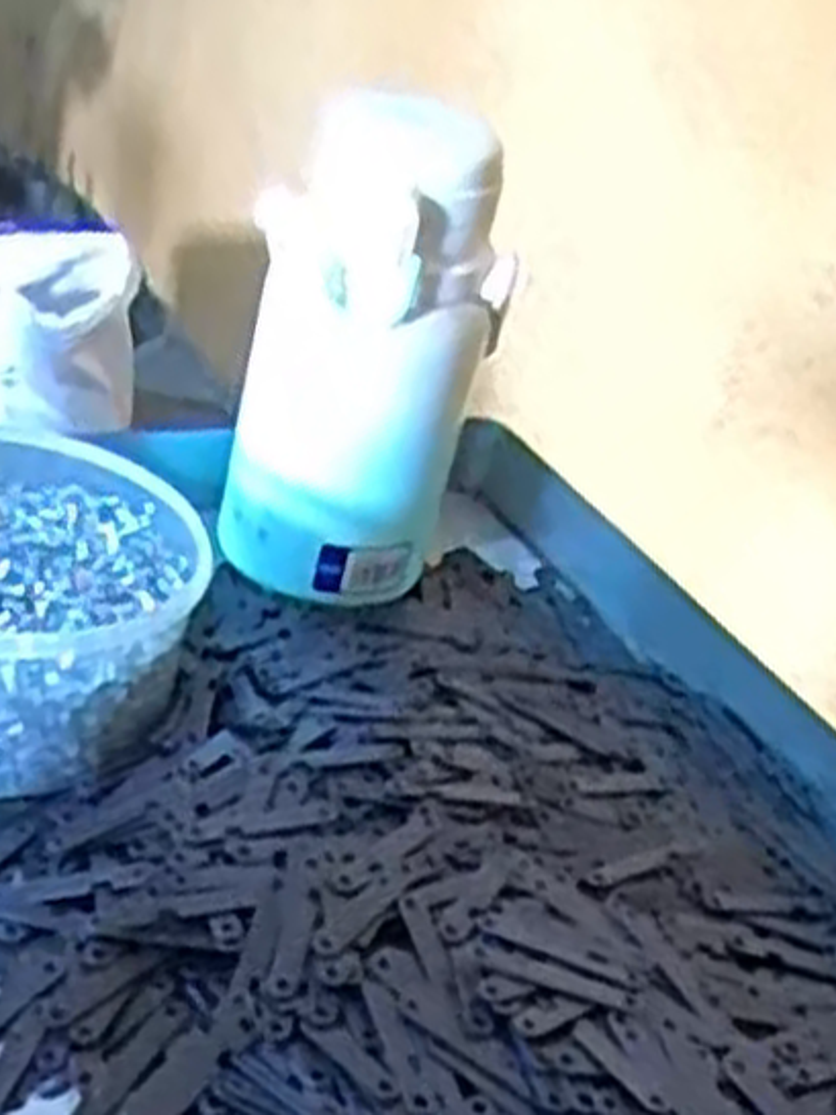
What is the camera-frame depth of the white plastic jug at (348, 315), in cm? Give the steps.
Opposite edges: (407, 92), (341, 605)
True span across the line of sight ≈ 21.2 cm
Span in pixels = √((407 − 341)² + (605 − 92)²) = 517 px
Focal length ≈ 1630 px
Distance = focal length × true span / span in pixels = 1630 × 21.2 / 517 = 66.8 cm
